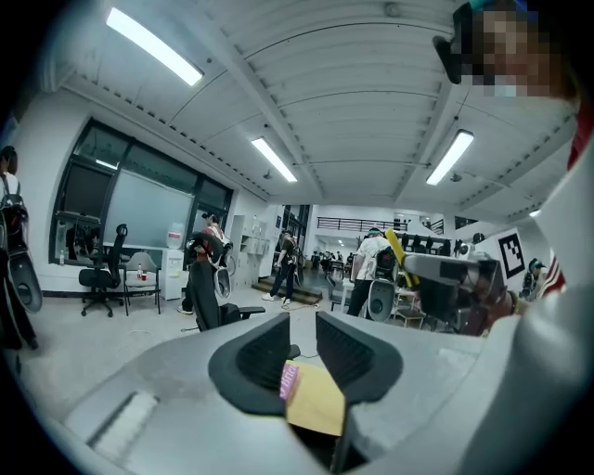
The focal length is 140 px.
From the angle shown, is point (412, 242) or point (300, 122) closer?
point (300, 122)

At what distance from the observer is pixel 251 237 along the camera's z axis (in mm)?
3296

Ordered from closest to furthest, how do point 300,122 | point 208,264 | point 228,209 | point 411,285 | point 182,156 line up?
point 411,285, point 208,264, point 300,122, point 182,156, point 228,209

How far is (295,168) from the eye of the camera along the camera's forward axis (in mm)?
2683

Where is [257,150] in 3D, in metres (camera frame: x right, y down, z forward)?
(-0.778, -1.651, 2.237)

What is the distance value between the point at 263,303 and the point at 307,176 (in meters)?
2.67

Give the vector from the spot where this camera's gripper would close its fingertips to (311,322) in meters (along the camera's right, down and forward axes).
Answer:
(0.174, 1.282, 1.987)

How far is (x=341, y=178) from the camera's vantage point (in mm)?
2816

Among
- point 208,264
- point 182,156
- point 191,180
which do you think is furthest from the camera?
point 191,180

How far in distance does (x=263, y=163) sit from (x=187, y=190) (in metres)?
1.73

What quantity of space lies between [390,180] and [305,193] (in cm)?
215.2

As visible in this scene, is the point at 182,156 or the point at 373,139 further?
the point at 182,156

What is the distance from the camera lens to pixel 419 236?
2297mm

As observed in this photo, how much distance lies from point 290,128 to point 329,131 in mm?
537

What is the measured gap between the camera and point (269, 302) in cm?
268.7

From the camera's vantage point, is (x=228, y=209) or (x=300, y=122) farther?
(x=228, y=209)

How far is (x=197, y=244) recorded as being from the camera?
1.935 feet

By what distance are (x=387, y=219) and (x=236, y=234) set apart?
439.5cm

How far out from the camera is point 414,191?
8.275 feet

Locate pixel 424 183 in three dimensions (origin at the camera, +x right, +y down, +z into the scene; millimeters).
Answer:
(2479, -1155, 2127)

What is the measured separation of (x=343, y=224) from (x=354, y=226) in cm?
32.0

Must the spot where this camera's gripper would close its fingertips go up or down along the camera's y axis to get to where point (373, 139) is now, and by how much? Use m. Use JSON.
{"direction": "up", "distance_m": 1.482}

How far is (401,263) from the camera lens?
16.3cm

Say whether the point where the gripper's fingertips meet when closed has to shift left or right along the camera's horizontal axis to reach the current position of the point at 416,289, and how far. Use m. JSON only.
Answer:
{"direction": "right", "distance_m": 0.154}

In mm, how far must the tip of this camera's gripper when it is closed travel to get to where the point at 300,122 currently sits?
2188

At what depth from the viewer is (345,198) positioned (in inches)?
134.85

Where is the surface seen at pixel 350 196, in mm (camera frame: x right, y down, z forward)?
(1287, -1152, 3388)
